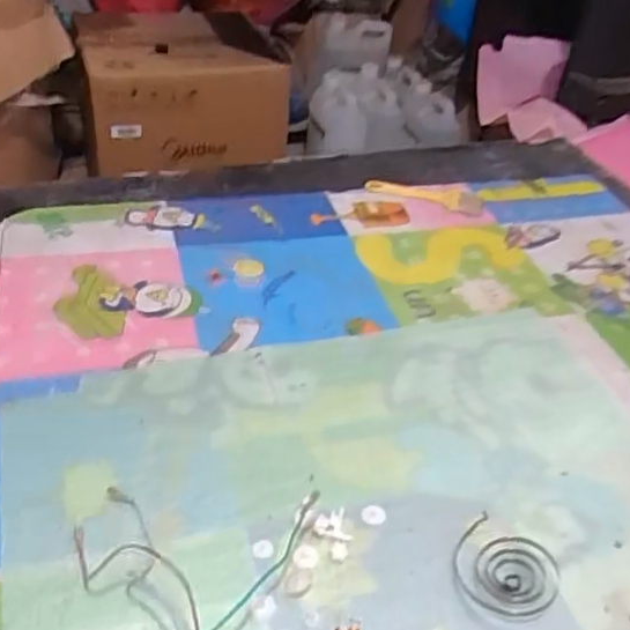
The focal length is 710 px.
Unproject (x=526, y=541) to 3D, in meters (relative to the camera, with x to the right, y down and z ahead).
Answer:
(0.173, 0.186, 0.583)

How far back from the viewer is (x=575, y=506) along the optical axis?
62.1 cm

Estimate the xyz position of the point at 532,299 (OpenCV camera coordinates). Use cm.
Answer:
(26.4, -1.8, 86.1)

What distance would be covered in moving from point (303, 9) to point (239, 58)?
573 millimetres

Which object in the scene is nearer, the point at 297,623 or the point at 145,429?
the point at 297,623

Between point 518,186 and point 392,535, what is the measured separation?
692 millimetres

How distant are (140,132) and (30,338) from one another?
23.48 inches

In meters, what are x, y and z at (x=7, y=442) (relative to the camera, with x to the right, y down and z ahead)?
(-0.267, 0.110, 0.617)

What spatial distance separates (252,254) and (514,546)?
1.561ft

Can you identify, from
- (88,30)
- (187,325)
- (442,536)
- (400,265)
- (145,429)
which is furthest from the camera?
(88,30)

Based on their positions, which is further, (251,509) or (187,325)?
(187,325)

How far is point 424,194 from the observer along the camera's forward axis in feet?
3.411

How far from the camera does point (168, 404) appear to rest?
0.688m

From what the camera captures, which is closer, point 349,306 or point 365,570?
point 365,570

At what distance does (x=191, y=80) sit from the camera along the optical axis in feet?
3.997

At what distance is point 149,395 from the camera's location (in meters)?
0.692

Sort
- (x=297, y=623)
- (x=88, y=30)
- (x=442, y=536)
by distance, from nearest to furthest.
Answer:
1. (x=297, y=623)
2. (x=442, y=536)
3. (x=88, y=30)

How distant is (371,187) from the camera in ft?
3.375

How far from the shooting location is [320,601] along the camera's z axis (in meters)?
0.529

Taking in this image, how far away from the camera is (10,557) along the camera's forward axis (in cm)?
53.7

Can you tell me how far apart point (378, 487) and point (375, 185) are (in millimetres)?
537

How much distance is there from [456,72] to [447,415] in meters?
1.100

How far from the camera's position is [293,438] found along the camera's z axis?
2.176 ft
